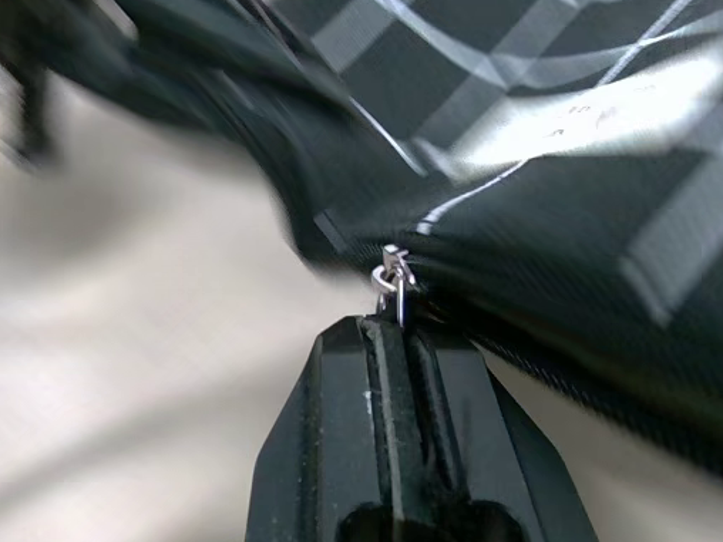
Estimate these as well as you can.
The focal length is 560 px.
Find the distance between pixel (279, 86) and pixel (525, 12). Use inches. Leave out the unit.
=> 3.9
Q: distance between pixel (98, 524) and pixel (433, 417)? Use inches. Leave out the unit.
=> 3.4
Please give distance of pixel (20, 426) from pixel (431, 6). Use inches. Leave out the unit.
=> 6.6
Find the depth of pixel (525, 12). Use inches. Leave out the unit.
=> 6.9
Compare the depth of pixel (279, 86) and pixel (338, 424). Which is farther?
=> pixel (279, 86)
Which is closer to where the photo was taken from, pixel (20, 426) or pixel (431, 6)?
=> pixel (20, 426)
